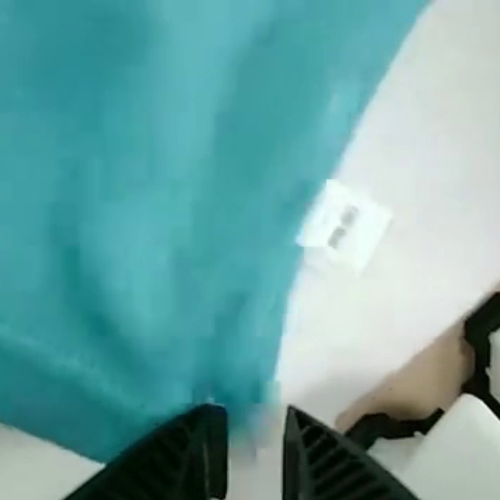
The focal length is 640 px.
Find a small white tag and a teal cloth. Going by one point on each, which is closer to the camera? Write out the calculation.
Small white tag: pixel (345, 227), depth ~ 15.2 cm
Teal cloth: pixel (60, 189), depth ~ 12.3 cm
Depths: 12.3 < 15.2
Closer to the camera: teal cloth
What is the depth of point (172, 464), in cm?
11.6
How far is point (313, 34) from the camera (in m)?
0.122
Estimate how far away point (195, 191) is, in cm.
13.2
